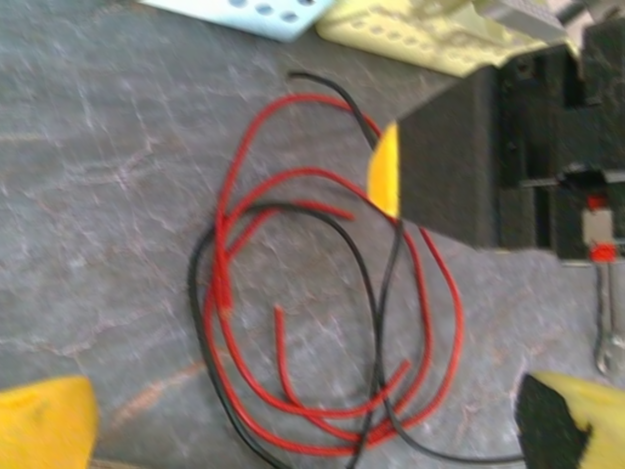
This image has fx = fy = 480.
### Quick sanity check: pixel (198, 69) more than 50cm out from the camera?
No.

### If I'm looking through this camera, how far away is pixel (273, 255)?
The depth is 22.9cm.

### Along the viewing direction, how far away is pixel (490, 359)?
Pixel (490, 359) sits about 30.5cm away.

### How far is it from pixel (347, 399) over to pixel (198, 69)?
They're about 17.6cm apart.

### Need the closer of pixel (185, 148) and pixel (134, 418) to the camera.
Pixel (134, 418) is in front.

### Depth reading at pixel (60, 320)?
Its depth is about 16.8cm.

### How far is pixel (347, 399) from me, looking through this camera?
The depth is 23.3cm.

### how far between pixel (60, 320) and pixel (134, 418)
Just about 4.5cm.

